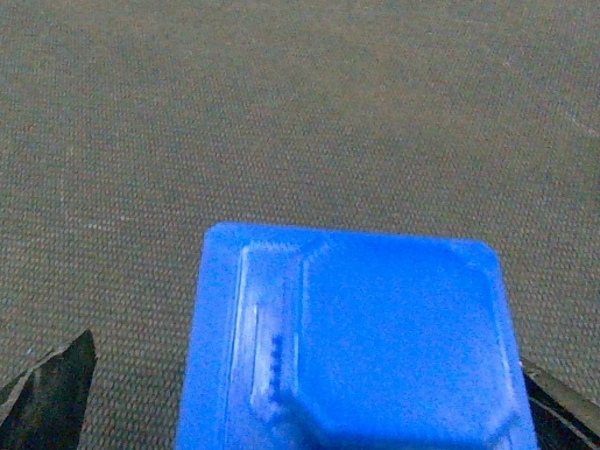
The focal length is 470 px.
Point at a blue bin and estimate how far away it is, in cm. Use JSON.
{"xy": [354, 393], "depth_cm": 5.4}
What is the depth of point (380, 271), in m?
0.065
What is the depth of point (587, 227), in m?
0.154
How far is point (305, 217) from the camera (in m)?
0.153
